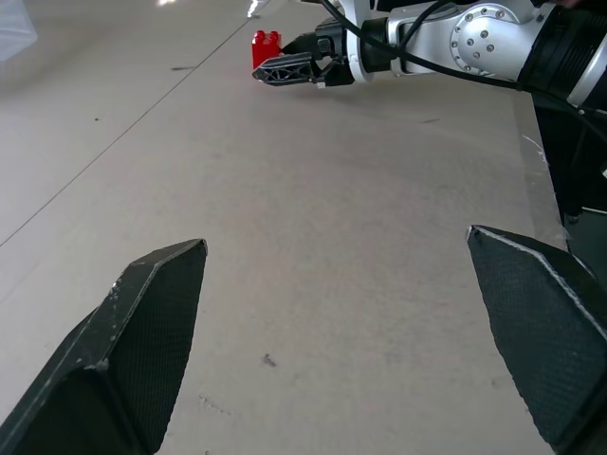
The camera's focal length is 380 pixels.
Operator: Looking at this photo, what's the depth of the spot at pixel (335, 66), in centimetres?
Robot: 36.5
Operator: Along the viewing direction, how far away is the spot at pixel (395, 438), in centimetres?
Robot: 18.3
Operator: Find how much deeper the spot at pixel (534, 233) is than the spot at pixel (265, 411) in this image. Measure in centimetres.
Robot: 7.9
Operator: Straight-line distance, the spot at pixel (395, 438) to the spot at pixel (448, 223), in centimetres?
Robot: 15.9
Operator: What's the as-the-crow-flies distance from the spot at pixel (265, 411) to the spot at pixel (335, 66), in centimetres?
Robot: 31.2
